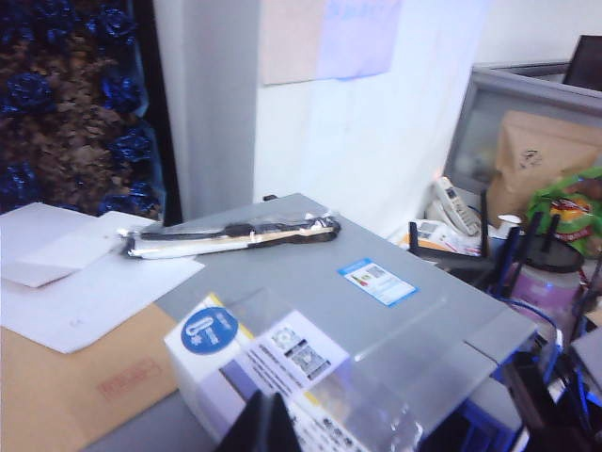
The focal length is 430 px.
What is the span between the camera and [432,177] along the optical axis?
103.7cm

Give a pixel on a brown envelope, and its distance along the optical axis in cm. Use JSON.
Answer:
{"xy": [85, 377], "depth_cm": 26.9}

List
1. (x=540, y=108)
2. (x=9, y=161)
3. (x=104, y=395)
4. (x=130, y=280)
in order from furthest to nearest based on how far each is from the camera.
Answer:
(x=540, y=108), (x=9, y=161), (x=130, y=280), (x=104, y=395)

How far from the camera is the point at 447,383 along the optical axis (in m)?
0.298

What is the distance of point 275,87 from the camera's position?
0.594 meters

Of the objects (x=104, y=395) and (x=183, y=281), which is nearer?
(x=104, y=395)

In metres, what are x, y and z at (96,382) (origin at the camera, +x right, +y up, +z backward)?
(-0.132, -0.097, -0.266)

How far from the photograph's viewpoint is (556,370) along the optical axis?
2.161ft

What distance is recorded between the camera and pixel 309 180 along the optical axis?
0.727 m

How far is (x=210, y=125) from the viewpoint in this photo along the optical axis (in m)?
0.680

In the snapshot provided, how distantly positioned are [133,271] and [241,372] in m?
0.200

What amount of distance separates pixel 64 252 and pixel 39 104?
21.2cm

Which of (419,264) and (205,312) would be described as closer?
(205,312)

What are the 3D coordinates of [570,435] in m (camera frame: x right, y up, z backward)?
(0.106, -0.085, -0.174)

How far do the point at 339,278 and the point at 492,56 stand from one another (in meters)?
1.122

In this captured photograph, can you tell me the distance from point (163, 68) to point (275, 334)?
17.35 inches

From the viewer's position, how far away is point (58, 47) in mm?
491

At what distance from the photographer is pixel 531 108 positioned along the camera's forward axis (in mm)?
1038
